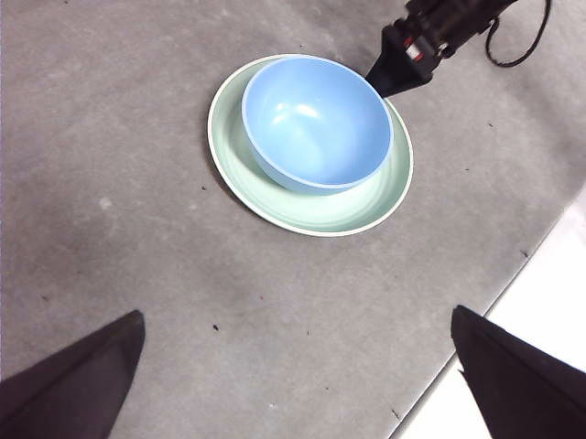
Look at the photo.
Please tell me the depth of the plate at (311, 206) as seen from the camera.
0.383 meters
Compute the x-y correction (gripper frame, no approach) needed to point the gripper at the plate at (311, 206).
0.010 meters right, 0.051 meters down
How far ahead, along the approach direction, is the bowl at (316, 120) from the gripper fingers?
0.322 meters
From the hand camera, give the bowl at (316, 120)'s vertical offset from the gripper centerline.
0.019 meters up
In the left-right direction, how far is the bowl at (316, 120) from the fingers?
0.015 meters right
